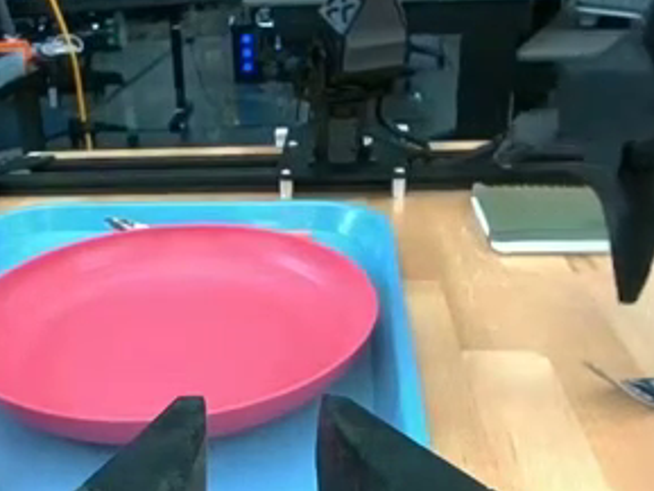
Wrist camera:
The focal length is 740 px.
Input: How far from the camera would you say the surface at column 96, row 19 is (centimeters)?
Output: approx. 388.3 cm
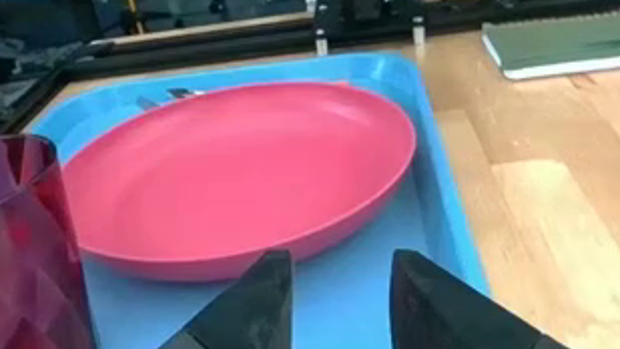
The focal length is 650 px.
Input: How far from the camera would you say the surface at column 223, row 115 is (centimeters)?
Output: approx. 56.6 cm
